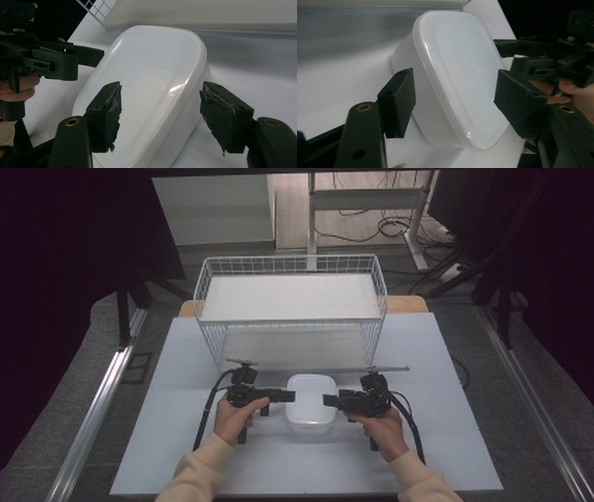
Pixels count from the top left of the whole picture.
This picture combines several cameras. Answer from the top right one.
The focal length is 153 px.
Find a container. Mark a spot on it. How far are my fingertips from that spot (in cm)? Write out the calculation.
Where the fingertips would meet: pixel (452, 77), depth ≈ 10.8 cm
Container: pixel (461, 76), depth ≈ 12.9 cm
Forward = object depth - fingertip depth = 12.9 - 10.8 = 2.1 cm
Right of the fingertips ≈ 0.9 cm
Down from the fingertips ≈ -0.2 cm
Distance = sqrt(forward^2 + right^2 + down^2) = sqrt(2.1^2 + 0.9^2 + (-0.2)^2) = 2.3 cm
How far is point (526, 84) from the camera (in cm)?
8.3
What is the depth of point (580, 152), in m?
0.049
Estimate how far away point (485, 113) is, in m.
0.137
